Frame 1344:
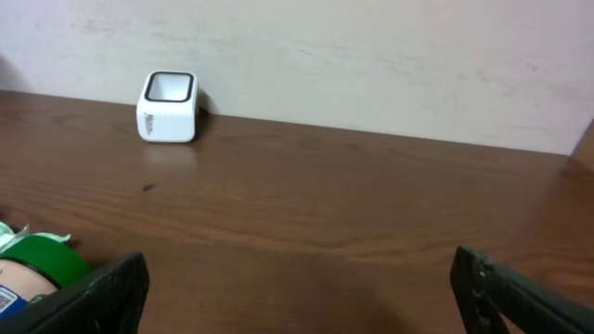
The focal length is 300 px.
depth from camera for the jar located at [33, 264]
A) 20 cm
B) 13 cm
A
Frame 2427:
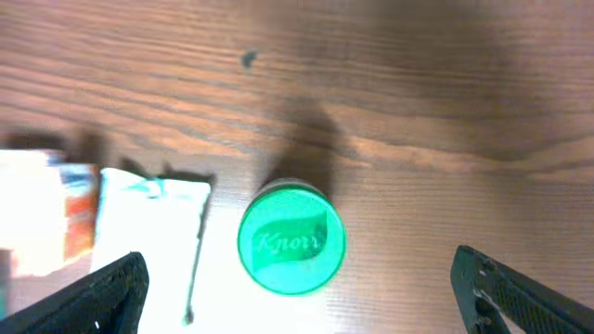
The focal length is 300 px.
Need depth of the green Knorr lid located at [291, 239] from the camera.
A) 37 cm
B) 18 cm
B
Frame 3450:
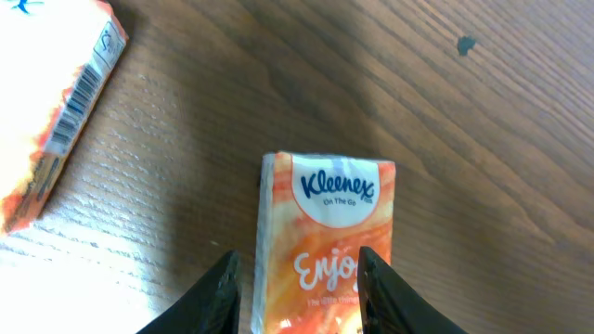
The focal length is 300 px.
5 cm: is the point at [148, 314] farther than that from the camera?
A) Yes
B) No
A
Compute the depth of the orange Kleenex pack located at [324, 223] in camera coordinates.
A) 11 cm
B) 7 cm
A
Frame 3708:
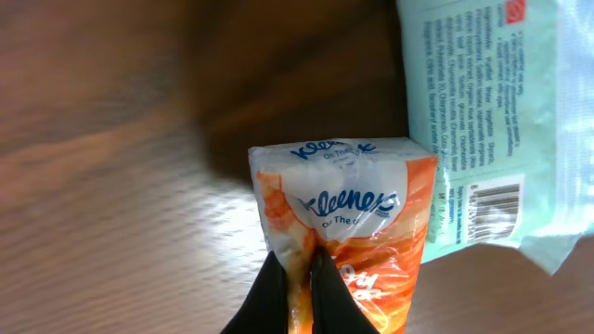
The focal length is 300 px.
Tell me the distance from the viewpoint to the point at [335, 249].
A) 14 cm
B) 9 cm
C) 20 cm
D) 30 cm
B
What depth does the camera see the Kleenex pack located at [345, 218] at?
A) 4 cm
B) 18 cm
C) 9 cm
C
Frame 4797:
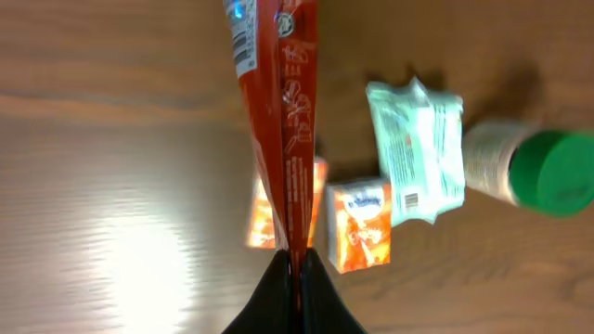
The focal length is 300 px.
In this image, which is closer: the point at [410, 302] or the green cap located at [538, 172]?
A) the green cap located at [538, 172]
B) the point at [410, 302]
A
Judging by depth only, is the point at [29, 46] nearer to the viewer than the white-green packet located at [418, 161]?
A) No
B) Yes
B
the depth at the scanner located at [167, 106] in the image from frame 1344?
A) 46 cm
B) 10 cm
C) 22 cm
A
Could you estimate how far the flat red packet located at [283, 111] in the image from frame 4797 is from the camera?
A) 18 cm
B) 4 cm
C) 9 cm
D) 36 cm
C
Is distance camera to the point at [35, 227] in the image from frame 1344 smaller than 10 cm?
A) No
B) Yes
A
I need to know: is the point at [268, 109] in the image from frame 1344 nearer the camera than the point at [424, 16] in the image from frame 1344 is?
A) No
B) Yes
A
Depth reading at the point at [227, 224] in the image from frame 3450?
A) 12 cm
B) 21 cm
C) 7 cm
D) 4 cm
A
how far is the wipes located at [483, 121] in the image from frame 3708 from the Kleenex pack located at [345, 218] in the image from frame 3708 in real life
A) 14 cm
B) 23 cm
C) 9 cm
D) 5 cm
D
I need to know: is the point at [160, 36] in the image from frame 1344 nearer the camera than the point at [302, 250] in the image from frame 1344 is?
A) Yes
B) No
B
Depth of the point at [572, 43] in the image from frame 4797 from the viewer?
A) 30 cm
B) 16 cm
A
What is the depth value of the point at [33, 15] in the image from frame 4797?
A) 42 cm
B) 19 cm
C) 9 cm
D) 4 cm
B
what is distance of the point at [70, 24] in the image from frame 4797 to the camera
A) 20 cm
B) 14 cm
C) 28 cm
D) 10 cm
A
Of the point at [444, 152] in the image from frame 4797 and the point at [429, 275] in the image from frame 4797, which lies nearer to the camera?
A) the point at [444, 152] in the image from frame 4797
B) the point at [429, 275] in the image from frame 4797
A
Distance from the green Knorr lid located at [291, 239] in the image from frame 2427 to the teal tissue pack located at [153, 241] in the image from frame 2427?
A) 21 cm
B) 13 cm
B
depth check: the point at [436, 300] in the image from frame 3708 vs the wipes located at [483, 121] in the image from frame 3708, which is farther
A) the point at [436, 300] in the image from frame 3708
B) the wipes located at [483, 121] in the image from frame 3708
A
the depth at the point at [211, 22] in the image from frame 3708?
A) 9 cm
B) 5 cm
A
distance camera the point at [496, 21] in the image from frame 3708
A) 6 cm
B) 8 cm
B
